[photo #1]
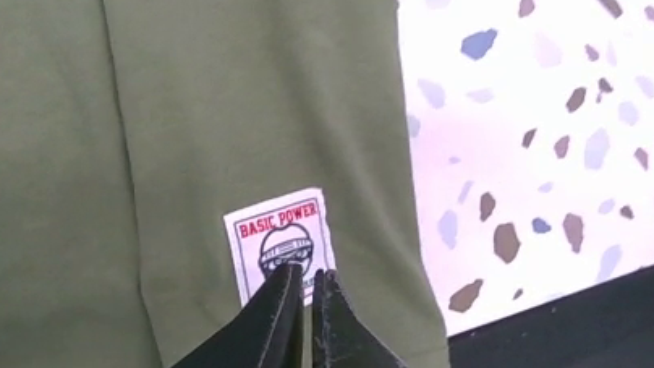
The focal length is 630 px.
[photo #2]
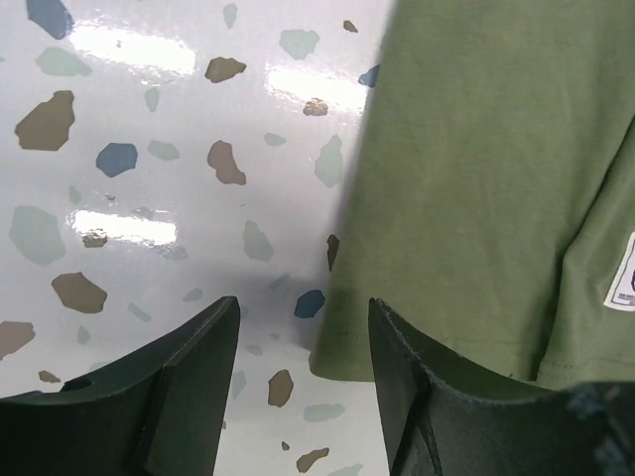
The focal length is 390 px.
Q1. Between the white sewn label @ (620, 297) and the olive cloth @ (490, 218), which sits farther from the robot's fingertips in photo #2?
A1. The white sewn label.

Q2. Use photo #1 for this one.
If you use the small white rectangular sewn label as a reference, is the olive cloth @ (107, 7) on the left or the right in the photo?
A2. Left.

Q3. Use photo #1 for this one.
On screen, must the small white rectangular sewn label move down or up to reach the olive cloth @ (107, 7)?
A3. Up.

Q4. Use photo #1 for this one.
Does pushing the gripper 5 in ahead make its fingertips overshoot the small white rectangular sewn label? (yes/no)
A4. Yes.

